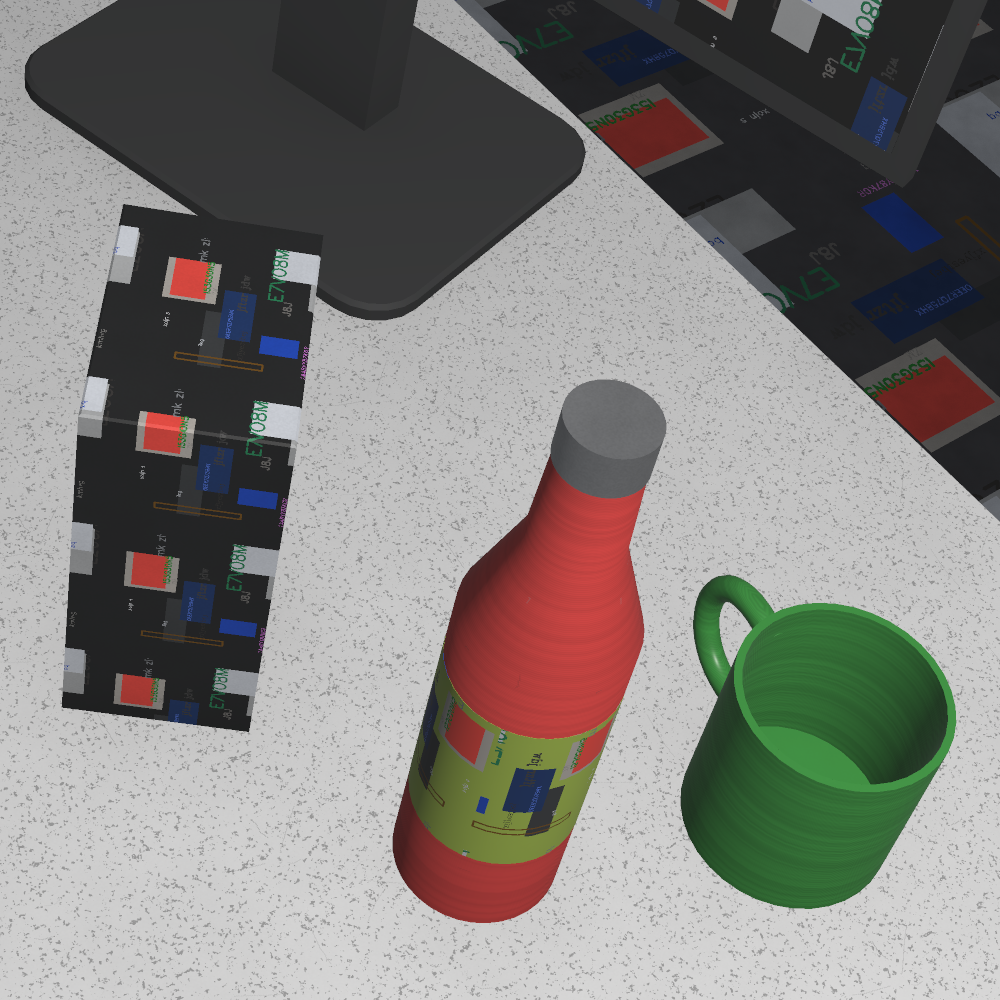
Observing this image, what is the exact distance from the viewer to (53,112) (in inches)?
39.87

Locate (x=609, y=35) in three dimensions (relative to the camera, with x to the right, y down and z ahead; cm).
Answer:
(10.6, -45.1, 220.9)

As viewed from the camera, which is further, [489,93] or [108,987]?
[489,93]

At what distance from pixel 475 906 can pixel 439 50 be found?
462mm

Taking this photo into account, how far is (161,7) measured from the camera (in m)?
1.06

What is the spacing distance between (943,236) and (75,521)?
1494mm

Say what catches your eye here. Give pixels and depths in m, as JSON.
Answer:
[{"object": "box", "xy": [186, 465], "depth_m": 0.715}, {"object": "mug", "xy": [827, 721], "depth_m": 0.857}]

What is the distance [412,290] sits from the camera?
0.97 meters

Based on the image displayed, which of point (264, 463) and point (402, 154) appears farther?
point (402, 154)

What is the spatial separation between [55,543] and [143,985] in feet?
0.62

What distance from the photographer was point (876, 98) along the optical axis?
2.749 ft

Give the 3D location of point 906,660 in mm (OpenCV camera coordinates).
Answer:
(145, 57, 812)

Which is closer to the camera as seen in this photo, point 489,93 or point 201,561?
point 201,561

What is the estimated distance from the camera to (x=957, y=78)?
2265 mm

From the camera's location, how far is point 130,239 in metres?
0.75

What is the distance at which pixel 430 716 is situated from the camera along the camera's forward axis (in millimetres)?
740

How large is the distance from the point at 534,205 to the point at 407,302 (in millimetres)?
92

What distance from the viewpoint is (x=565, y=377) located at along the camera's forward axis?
0.97m
